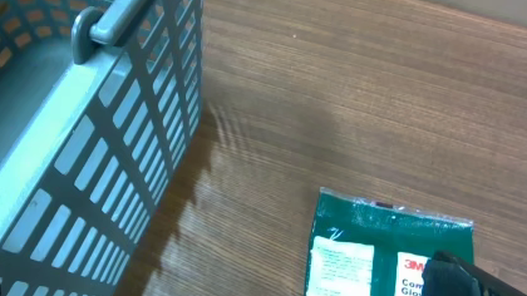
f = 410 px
After spinning the image a half circle, would the basket at pixel (5, 105) lie right or left of centre? right
A stop to keep the dark green packet at pixel (374, 242) from being shoved away by the gripper should go on which side of the dark green packet at pixel (374, 242), left or right, in the camera's view? right
